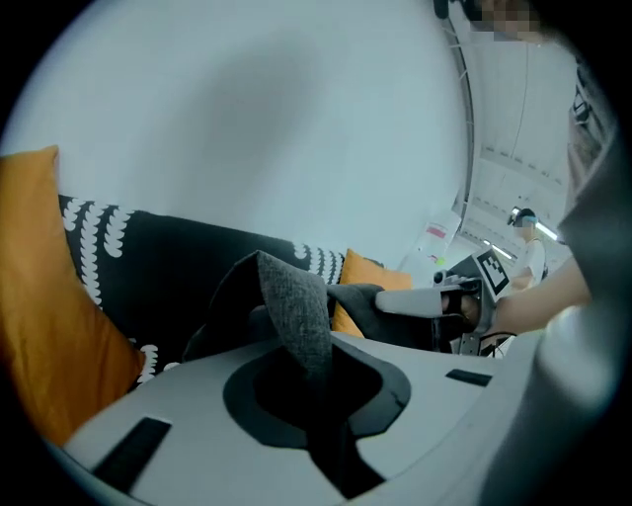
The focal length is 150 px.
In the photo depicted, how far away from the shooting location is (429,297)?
0.401ft

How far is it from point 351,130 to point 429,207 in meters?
1.179

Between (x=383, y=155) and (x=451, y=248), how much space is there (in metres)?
6.183

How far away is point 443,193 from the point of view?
1.295m

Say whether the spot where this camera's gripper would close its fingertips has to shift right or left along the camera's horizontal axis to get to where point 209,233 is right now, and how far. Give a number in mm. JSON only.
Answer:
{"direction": "left", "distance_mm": 249}

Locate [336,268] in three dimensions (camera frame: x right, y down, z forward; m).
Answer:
(0.075, 0.059, 0.579)

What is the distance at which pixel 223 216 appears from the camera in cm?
33.1

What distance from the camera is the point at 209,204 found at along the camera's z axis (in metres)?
0.298

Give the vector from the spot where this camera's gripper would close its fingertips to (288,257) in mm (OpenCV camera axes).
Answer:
(-90, -41, 319)

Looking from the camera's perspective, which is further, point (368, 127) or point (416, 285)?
point (416, 285)

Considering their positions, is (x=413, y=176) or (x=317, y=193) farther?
(x=413, y=176)

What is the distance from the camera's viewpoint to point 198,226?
0.280 meters

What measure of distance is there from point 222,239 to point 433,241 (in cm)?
151.3

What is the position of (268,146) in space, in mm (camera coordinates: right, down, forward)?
(-120, -261, 310)

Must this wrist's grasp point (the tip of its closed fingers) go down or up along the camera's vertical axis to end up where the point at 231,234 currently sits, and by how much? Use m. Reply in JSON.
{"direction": "up", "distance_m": 0.098}

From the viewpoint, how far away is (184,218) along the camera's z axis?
0.867 ft

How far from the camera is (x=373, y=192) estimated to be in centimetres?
61.3

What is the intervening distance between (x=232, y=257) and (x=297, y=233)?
0.228 meters

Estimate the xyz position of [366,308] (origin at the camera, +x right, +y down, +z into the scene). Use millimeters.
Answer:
(55, 61, 154)

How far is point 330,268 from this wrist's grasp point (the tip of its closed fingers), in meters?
0.447

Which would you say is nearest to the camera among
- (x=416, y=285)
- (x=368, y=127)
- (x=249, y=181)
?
(x=249, y=181)

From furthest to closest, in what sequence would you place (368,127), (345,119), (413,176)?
1. (413,176)
2. (368,127)
3. (345,119)

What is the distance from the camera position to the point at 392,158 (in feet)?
1.895

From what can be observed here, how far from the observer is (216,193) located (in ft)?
0.974

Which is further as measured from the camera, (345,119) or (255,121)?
(345,119)

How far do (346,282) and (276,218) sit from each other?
0.343 metres

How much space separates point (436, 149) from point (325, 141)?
1.052 m
